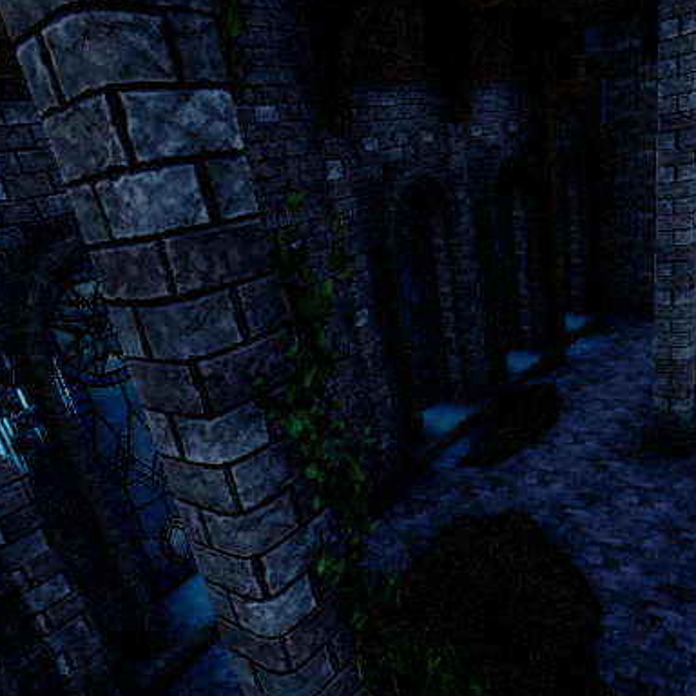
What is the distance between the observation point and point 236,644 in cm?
245

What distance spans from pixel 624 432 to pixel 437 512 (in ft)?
12.4

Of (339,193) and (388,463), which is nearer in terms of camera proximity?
(339,193)

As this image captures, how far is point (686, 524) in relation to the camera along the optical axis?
6.95 metres

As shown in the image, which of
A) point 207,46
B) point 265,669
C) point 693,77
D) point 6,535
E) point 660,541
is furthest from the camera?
point 693,77

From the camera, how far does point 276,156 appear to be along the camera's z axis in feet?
23.7

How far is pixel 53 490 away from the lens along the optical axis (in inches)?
209

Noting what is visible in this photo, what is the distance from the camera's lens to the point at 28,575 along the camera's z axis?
5060 mm

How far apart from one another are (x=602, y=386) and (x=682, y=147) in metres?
5.38

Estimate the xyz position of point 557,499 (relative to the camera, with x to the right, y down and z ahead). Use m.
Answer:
(3.07, 2.24, 8.08)

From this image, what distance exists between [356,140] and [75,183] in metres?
6.70

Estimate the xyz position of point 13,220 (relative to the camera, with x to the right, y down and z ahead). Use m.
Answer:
(-2.73, -1.00, 5.14)

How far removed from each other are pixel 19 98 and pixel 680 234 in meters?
7.62

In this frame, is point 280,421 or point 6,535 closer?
point 280,421

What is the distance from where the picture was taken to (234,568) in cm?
221

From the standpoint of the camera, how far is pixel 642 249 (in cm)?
1552

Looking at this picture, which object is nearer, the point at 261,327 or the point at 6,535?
the point at 261,327

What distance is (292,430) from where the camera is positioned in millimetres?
2157

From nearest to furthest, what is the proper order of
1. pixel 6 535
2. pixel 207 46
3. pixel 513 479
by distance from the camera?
pixel 207 46 < pixel 6 535 < pixel 513 479

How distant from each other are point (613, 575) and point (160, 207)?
21.5ft

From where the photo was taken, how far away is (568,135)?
1361 cm

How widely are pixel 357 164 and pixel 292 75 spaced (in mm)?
1391

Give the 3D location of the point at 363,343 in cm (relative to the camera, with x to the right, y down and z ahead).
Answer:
(24, -1, 838)
